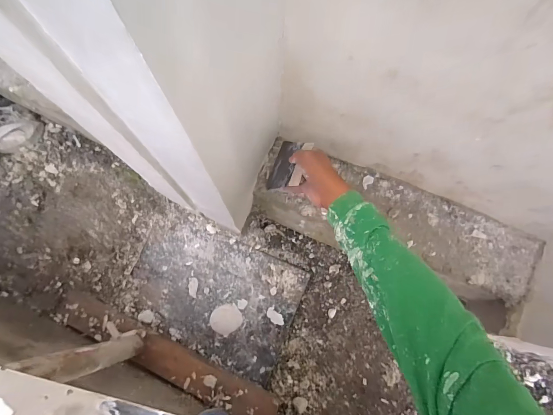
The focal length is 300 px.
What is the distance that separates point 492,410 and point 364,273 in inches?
6.72

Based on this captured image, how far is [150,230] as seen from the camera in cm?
78.3

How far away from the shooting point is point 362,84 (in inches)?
15.27

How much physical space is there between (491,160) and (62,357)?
0.679m

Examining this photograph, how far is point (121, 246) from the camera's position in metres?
0.793

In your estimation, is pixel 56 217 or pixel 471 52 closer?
pixel 471 52

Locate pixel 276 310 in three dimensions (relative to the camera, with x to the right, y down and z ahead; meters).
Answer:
(0.001, 0.246, 0.713)

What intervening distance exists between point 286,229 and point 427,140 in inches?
16.68

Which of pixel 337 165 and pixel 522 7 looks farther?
pixel 337 165

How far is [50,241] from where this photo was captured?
78.7 cm

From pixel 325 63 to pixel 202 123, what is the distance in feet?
0.700

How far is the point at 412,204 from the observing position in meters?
0.603

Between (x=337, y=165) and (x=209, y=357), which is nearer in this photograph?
(x=337, y=165)

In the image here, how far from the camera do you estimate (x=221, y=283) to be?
29.12 inches

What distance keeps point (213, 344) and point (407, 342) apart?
1.779ft

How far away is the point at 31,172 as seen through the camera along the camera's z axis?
80.8 centimetres

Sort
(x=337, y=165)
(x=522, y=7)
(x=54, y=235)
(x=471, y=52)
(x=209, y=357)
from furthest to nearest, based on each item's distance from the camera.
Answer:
(x=54, y=235) → (x=209, y=357) → (x=337, y=165) → (x=471, y=52) → (x=522, y=7)

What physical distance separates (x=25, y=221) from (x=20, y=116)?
0.274m

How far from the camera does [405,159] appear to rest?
20.47 inches

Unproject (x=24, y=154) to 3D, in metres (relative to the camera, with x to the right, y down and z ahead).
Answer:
(-0.661, -0.140, 0.795)

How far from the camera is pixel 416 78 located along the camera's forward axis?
1.123ft

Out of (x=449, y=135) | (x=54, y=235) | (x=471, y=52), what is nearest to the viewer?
(x=471, y=52)

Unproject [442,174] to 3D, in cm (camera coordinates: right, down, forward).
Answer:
(28.9, -5.7, 51.0)
